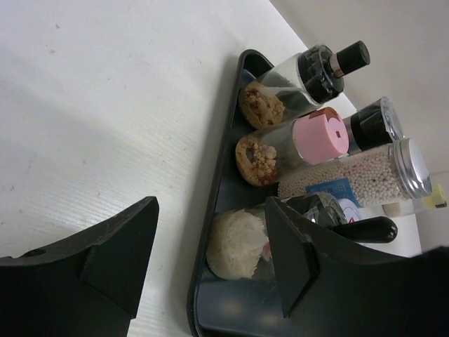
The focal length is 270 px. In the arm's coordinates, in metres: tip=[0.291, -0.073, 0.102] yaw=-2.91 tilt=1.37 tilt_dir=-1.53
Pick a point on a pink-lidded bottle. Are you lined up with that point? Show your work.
Pink-lidded bottle: at (271, 152)
Going straight down, the gripper lands at: (134, 227)
Error right in the image ≈ 0.111 m
Error up in the image ≈ 0.084 m
Image right, in the arm's axes = (cos(yaw), sin(yaw)) = (cos(-2.91), sin(-2.91)) = (-0.973, -0.230)
Image up, in the arm's axes = (-sin(yaw), cos(yaw)) = (0.230, -0.973)
Move = error right * image right + error up * image up = 0.111 * (-0.973, -0.230) + 0.084 * (0.230, -0.973) = (-0.089, -0.107) m
Goal = tip + move = (0.291, -0.073) + (-0.089, -0.107) = (0.202, -0.180) m
Distance to move = sqrt((-0.089)^2 + (-0.107)^2) = 0.139 m
Lined up (within 0.02 m)? 0.139 >= 0.02, so no
